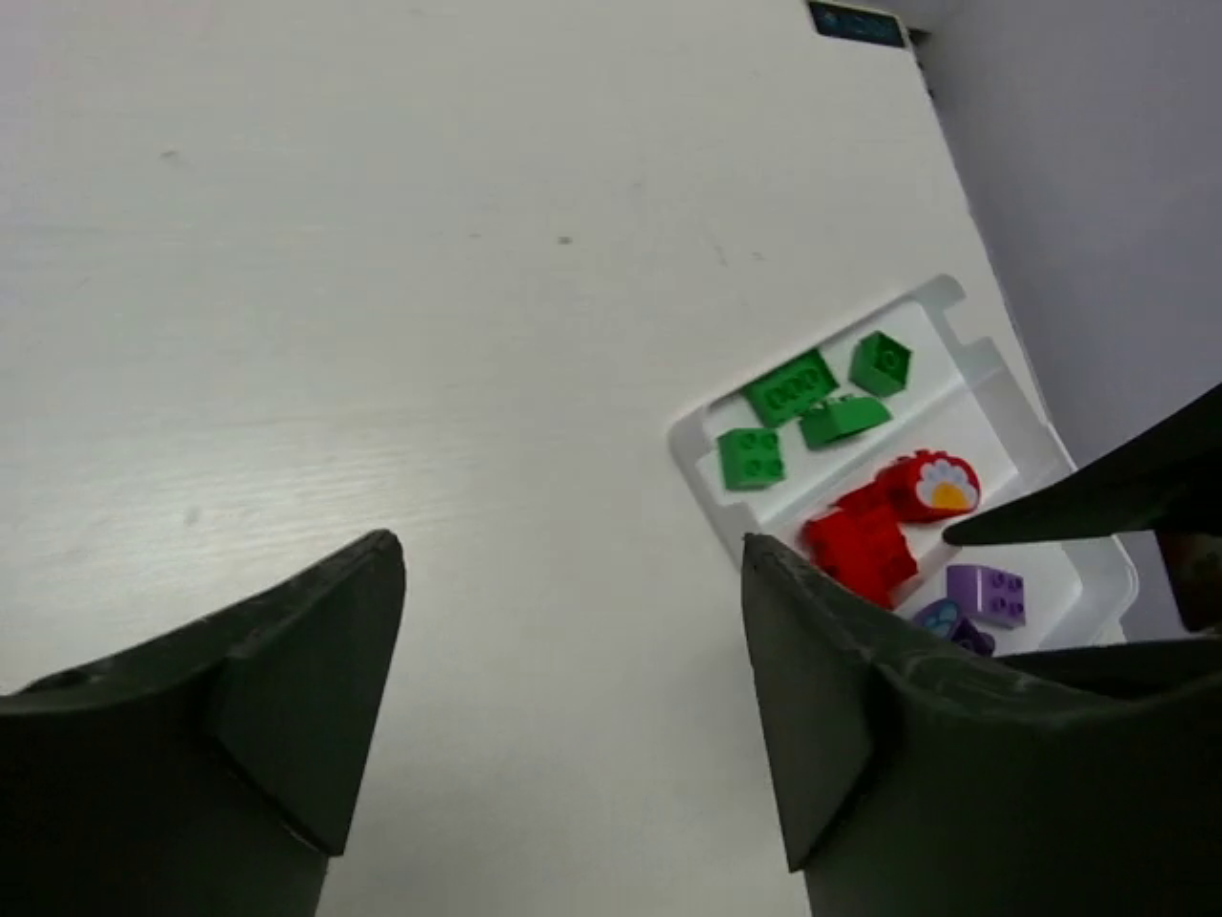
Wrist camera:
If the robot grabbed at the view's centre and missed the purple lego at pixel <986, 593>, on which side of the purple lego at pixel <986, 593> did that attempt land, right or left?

left

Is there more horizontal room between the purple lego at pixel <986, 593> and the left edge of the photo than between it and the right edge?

yes

